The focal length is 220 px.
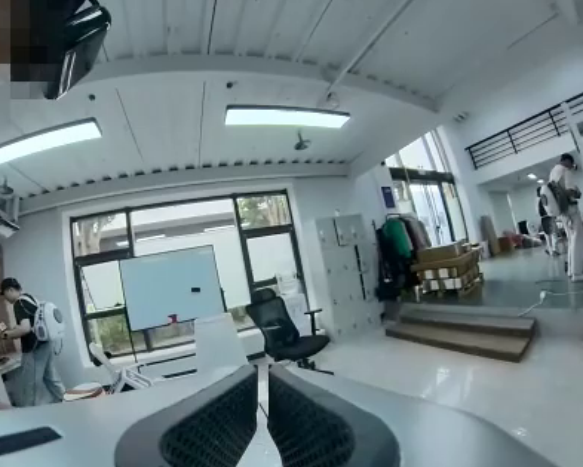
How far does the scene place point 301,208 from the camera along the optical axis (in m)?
3.747

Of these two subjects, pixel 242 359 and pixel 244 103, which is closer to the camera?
pixel 242 359

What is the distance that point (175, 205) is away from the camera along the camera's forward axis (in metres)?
3.177

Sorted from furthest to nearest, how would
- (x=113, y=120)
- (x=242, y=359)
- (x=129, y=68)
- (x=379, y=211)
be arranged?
(x=379, y=211), (x=113, y=120), (x=129, y=68), (x=242, y=359)

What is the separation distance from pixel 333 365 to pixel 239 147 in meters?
2.963

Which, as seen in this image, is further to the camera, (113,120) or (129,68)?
(113,120)

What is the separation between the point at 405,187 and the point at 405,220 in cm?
138.0

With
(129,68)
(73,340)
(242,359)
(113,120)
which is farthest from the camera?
(73,340)

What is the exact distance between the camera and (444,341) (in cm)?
220.7

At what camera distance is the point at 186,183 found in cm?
294.9

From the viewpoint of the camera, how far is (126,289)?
7.065 ft

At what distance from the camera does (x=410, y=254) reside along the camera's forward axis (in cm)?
371.4

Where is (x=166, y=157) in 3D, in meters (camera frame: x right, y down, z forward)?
(-1.549, -1.003, 2.556)

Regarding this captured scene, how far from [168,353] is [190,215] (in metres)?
2.055

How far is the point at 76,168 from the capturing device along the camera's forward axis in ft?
6.509

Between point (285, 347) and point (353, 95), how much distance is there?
2.730m

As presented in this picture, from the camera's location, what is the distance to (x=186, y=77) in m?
1.329

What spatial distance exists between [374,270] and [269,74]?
3.004 meters

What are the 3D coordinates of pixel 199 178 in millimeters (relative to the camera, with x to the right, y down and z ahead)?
(-1292, -810, 3032)

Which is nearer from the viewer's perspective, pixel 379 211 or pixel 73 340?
pixel 73 340

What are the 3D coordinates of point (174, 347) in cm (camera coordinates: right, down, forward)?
(-163.1, 161.1, 265.9)

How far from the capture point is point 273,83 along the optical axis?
1879mm

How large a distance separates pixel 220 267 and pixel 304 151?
2192 mm
